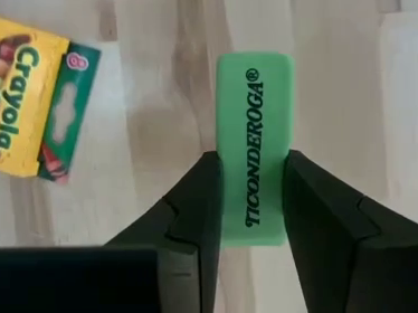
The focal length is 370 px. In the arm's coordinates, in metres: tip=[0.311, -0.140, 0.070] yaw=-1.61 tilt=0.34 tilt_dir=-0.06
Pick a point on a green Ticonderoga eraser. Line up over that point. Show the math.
Green Ticonderoga eraser: at (252, 139)
Going straight down, the gripper lands at: (257, 171)
Offset right in the image: about -0.003 m
Offset up in the image: about 0.011 m
Image right, in the arm's axes = (cos(yaw), sin(yaw)) = (cos(-1.61), sin(-1.61)) = (-0.039, -0.999)
Image up, in the arm's axes = (-sin(yaw), cos(yaw)) = (0.999, -0.039)
Move = offset right * image right + offset up * image up = -0.003 * (-0.039, -0.999) + 0.011 * (0.999, -0.039) = (0.011, 0.003) m
Goal = tip + move = (0.311, -0.140) + (0.011, 0.003) = (0.322, -0.137) m
Distance to move = sqrt(0.011^2 + 0.003^2) = 0.011 m
Lined up to begin with (within 0.02 m)? 0.011 < 0.02, so yes
